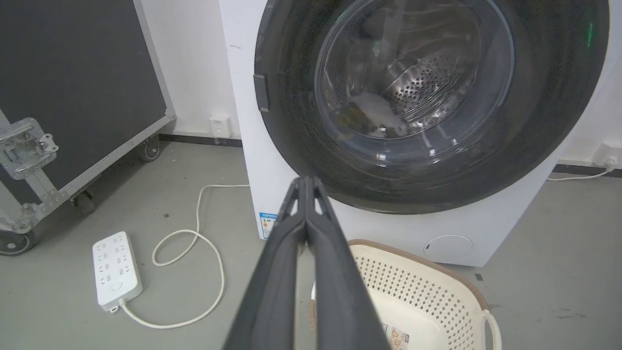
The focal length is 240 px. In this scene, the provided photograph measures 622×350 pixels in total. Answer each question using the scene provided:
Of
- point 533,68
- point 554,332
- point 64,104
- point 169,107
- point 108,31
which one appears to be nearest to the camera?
point 533,68

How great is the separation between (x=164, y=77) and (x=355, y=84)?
1.016m

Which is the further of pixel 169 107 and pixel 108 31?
pixel 169 107

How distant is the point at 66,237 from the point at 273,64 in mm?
944

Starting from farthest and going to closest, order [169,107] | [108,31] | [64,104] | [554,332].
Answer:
[169,107]
[108,31]
[64,104]
[554,332]

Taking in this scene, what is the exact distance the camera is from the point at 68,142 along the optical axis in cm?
70.1

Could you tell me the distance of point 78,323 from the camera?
1.766 ft

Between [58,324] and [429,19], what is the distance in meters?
1.023

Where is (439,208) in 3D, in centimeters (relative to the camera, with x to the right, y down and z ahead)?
(25.2, 7.6, 45.8)

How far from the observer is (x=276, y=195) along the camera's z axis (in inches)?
22.91

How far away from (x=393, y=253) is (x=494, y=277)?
345 millimetres

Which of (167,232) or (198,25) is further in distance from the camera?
(198,25)

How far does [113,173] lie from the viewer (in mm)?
1072

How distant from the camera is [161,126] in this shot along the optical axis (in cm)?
109.3

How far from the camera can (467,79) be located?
0.398 meters

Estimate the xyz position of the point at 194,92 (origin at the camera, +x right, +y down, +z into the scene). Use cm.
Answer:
(-53.5, -36.1, 109.3)

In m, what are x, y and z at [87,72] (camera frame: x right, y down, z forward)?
(-0.723, -0.316, 0.733)

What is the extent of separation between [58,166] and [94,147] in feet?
0.428

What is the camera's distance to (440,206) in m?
0.455

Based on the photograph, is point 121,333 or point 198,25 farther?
point 198,25

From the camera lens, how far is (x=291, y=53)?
14.84 inches

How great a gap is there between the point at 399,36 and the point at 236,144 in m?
0.979

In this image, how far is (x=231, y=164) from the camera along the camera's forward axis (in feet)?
3.590
